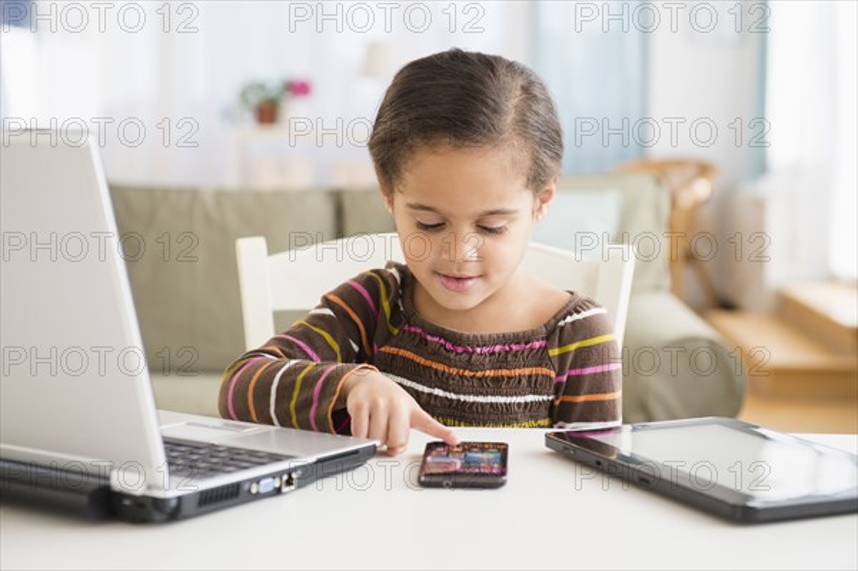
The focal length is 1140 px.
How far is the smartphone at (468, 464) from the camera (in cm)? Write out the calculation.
Edges: (420, 463), (508, 464)
Actual size across the line of sight ≈ 6.4 cm
Size in the image = √((508 - 420)² + (464 - 463)²) = 88 px
Depth = focal length · actual size / size in the image = 1140 · 6.4 / 88 = 82.9 cm
